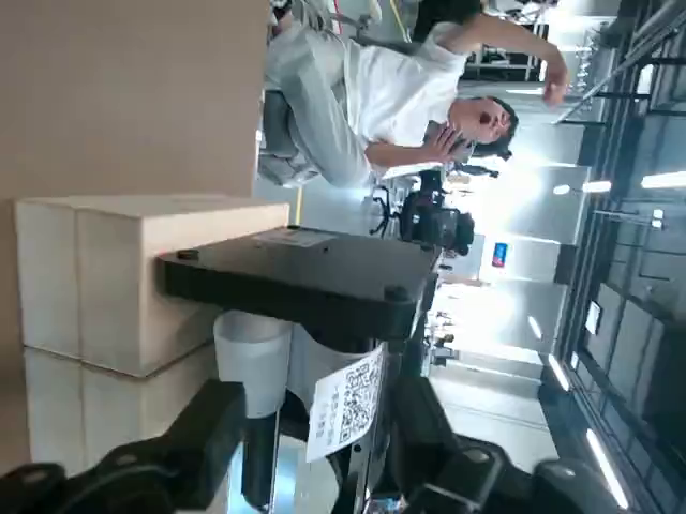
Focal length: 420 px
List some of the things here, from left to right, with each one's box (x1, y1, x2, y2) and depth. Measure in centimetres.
beige cardboard box: [16, 195, 288, 377]; 24.8 cm
beige cardboard box: [25, 345, 218, 475]; 26.9 cm
black rectangular device: [158, 226, 441, 341]; 22.6 cm
white QR code tag: [305, 345, 384, 463]; 21.1 cm

